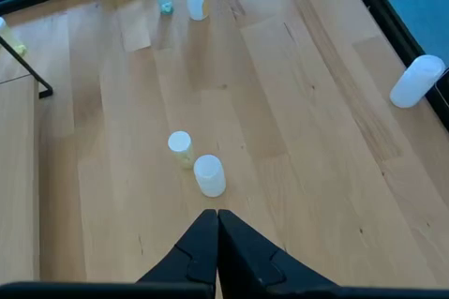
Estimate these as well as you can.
What width must the gripper clear to close on the small white bottle at pixel (421, 76), in millimeters? Number only.
34
distance camera the small white bottle at pixel (421, 76)
Answer in millimeters. Number only.
339
